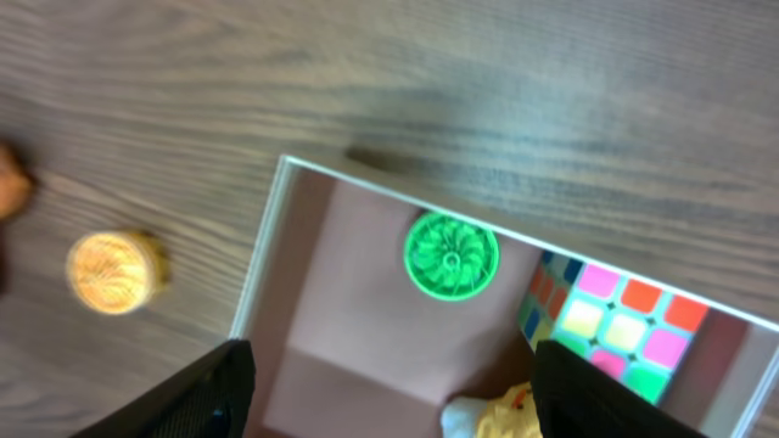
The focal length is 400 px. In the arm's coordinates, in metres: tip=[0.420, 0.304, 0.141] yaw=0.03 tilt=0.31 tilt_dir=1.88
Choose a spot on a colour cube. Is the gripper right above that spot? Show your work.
Colour cube: pixel (626, 323)
Where the gripper would land: (407, 252)
Offset right in the image ≈ 0.098 m
Offset up in the image ≈ -0.022 m
Image right, in the arm's axes = (cos(yaw), sin(yaw)) = (cos(0.03), sin(0.03)) = (1.000, 0.030)
Image up, in the arm's axes = (-sin(yaw), cos(yaw)) = (-0.030, 1.000)
Move = offset right × image right + offset up × image up = 0.098 × (1.000, 0.030) + (-0.022) × (-0.030, 1.000) = (0.099, -0.019) m
Target = tip + move = (0.420, 0.304) + (0.099, -0.019) = (0.519, 0.285) m
Distance to move = √(0.099² + (-0.019)²) = 0.101 m
Lined up (within 0.02 m)? 0.101 ≥ 0.02, so no
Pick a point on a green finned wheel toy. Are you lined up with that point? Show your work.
Green finned wheel toy: pixel (450, 251)
Where the gripper would land: (407, 252)
Offset right in the image ≈ 0.024 m
Offset up in the image ≈ 0.000 m
Image right, in the arm's axes = (cos(yaw), sin(yaw)) = (cos(0.03), sin(0.03)) = (1.000, 0.030)
Image up, in the arm's axes = (-sin(yaw), cos(yaw)) = (-0.030, 1.000)
Move = offset right × image right + offset up × image up = 0.024 × (1.000, 0.030) + 0.000 × (-0.030, 1.000) = (0.024, 0.001) m
Target = tip + move = (0.420, 0.304) + (0.024, 0.001) = (0.444, 0.305) m
Distance to move = √(0.024² + 0.001²) = 0.024 m
Lined up (within 0.02 m)? 0.024 ≥ 0.02, so no
